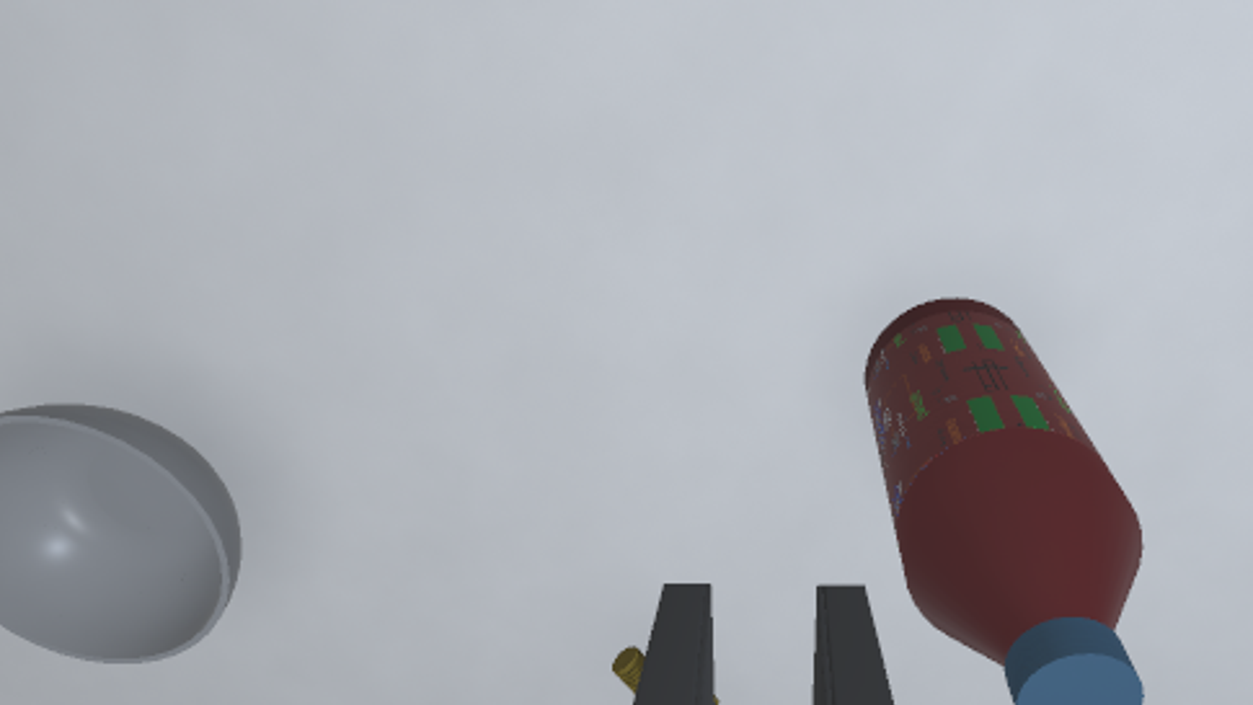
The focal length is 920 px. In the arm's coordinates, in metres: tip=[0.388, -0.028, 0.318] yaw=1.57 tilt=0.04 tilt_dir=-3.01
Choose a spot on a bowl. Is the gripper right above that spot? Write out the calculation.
Bowl: pixel (83, 530)
Going straight down, the gripper lands at: (769, 184)
Offset right in the image ≈ -0.312 m
Offset up in the image ≈ -0.159 m
Image right, in the arm's axes = (cos(yaw), sin(yaw)) = (cos(1.57), sin(1.57)) = (0.001, 1.000)
Image up, in the arm's axes = (-sin(yaw), cos(yaw)) = (-1.000, 0.001)
Move = offset right × image right + offset up × image up = -0.312 × (0.001, 1.000) + (-0.159) × (-1.000, 0.001) = (0.159, -0.312) m
Target = tip + move = (0.388, -0.028) + (0.159, -0.312) = (0.547, -0.340) m
Distance to move = √(0.159² + (-0.312)²) = 0.350 m
Lined up (within 0.02 m)? 0.350 ≥ 0.02, so no
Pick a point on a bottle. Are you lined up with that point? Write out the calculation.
Bottle: pixel (1006, 515)
Going straight down, the gripper lands at: (769, 184)
Offset right in the image ≈ 0.065 m
Offset up in the image ≈ -0.056 m
Image right, in the arm's axes = (cos(yaw), sin(yaw)) = (cos(1.57), sin(1.57)) = (0.001, 1.000)
Image up, in the arm's axes = (-sin(yaw), cos(yaw)) = (-1.000, 0.001)
Move = offset right × image right + offset up × image up = 0.065 × (0.001, 1.000) + (-0.056) × (-1.000, 0.001) = (0.056, 0.065) m
Target = tip + move = (0.388, -0.028) + (0.056, 0.065) = (0.444, 0.037) m
Distance to move = √(0.056² + 0.065²) = 0.086 m
Lined up (within 0.02 m)? 0.086 ≥ 0.02, so no
